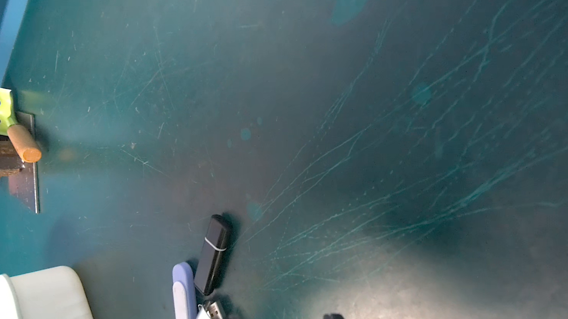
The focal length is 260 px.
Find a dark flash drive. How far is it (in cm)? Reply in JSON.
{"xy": [215, 245], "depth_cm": 18.0}
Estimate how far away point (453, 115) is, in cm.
10.7
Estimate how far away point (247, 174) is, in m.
0.17
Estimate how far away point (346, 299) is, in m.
0.14
